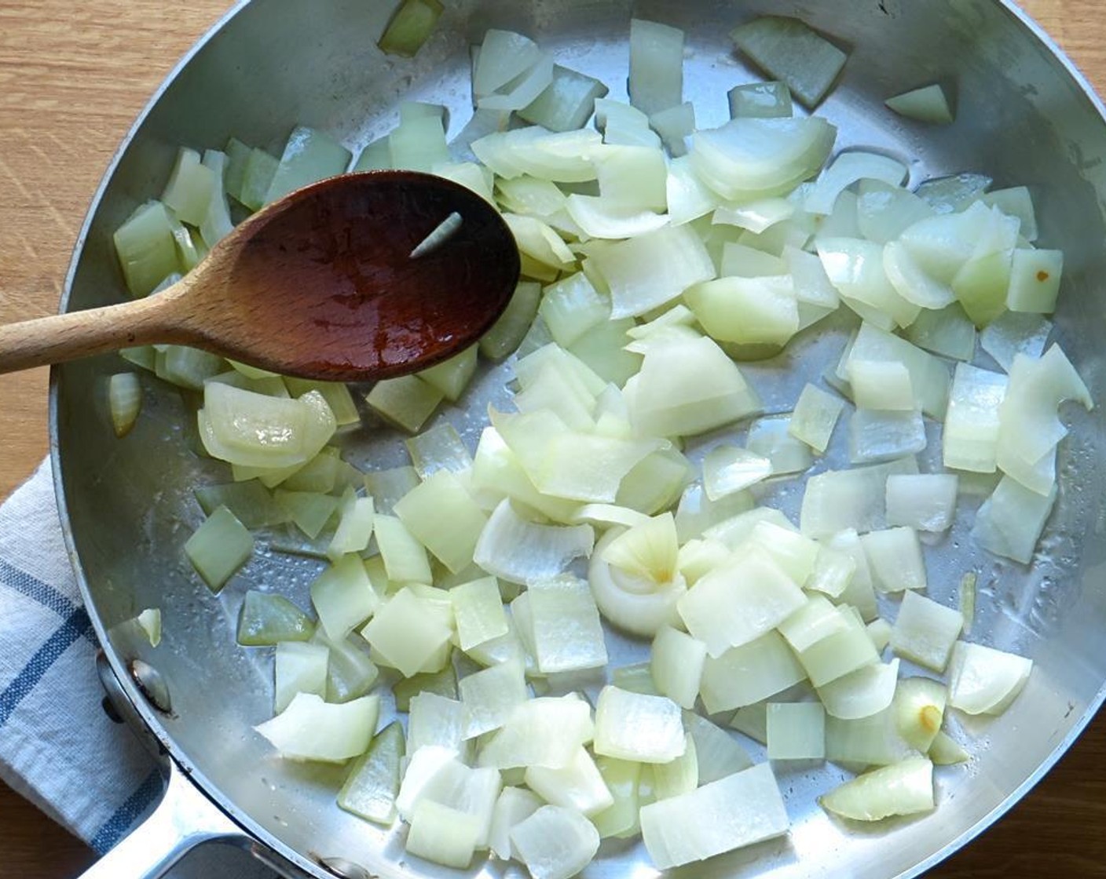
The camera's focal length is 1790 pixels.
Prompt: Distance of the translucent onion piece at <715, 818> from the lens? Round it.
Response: approx. 19in

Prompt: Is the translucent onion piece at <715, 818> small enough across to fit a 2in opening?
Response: yes

